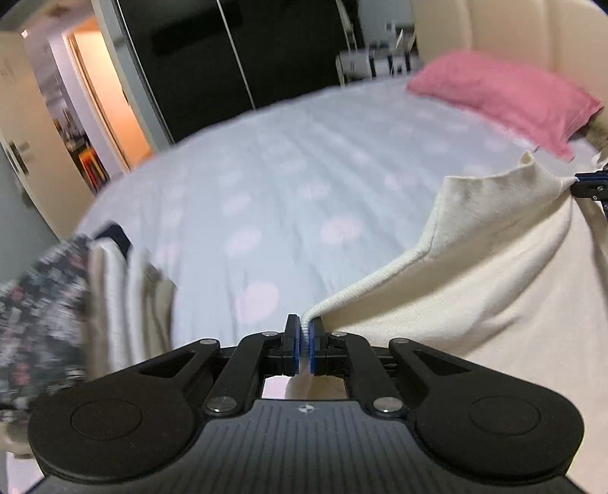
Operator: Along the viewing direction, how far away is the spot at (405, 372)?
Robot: 8 cm, roughly.
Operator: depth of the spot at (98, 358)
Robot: It's about 24 cm away.
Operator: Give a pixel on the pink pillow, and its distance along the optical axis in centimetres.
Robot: (505, 95), 58 cm
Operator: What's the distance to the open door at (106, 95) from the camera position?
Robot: Around 243 cm.
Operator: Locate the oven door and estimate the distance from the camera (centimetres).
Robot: This photo doesn't show any oven door.
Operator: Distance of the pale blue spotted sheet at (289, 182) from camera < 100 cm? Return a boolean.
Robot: True
